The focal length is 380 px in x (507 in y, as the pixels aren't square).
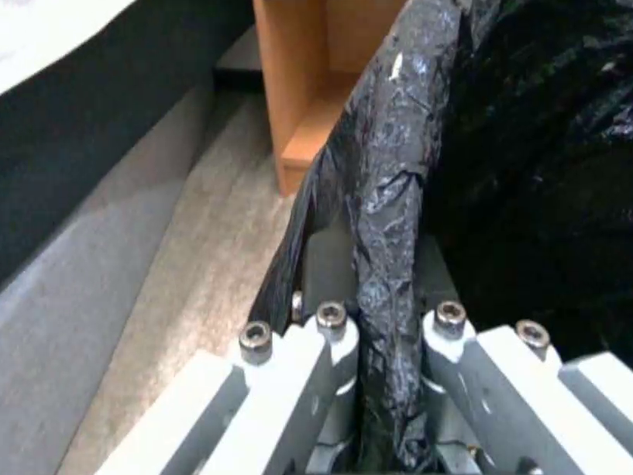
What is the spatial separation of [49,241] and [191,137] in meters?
0.438

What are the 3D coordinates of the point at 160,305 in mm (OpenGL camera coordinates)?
(-236, -78, -582)

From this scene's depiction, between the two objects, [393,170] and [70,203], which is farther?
[70,203]

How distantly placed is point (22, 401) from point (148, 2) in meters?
0.353

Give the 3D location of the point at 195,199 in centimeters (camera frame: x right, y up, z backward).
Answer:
(-23.3, 5.5, -73.9)

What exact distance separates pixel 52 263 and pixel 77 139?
103 mm

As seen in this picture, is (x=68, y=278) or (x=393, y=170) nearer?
(x=393, y=170)

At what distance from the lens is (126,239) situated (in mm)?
553

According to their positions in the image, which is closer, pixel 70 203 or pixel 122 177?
pixel 70 203

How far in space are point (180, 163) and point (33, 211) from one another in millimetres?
387

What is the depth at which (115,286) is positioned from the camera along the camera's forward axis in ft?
1.735

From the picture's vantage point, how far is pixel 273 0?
1.872ft

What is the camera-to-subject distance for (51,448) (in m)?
0.426

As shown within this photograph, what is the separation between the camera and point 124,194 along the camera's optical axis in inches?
21.26

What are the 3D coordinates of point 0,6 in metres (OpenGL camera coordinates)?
(-0.228, 0.125, -0.276)

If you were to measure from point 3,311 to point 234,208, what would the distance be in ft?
1.296

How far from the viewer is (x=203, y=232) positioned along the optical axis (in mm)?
678

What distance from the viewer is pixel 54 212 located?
0.392 metres

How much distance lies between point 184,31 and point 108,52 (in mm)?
151

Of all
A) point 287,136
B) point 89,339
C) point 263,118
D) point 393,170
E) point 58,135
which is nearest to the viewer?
point 393,170

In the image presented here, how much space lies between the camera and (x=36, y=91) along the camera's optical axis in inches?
13.48

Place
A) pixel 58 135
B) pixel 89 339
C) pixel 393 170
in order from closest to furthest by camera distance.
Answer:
pixel 393 170
pixel 58 135
pixel 89 339

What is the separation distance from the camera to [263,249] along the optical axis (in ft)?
2.096
